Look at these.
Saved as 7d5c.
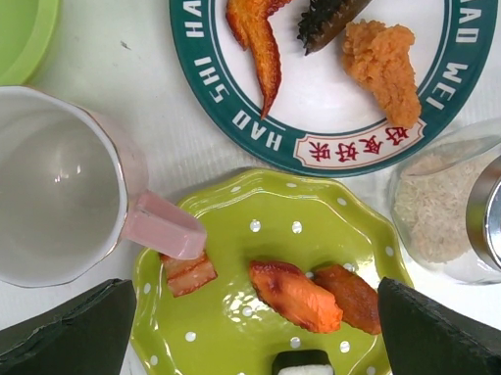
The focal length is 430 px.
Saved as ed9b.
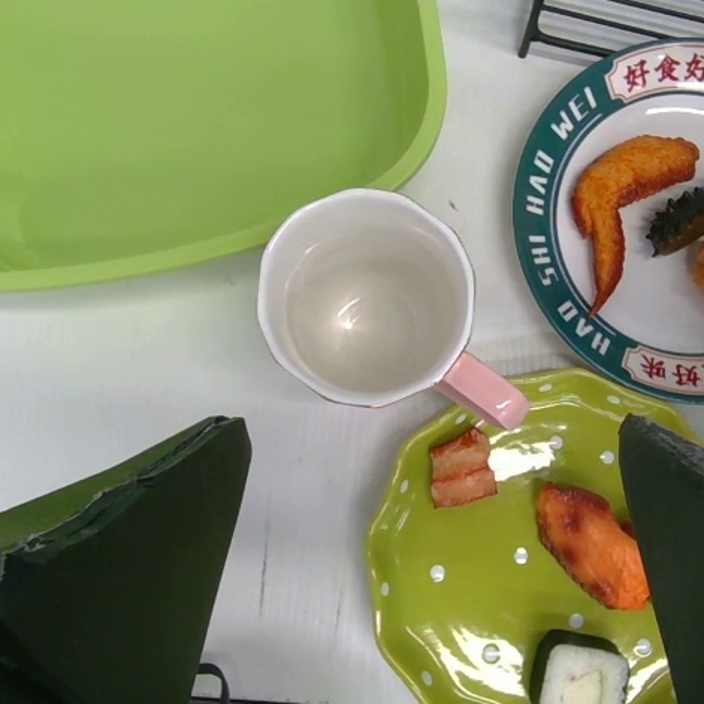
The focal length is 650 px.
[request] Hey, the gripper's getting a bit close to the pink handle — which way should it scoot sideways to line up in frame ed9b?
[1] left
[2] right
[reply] [2]
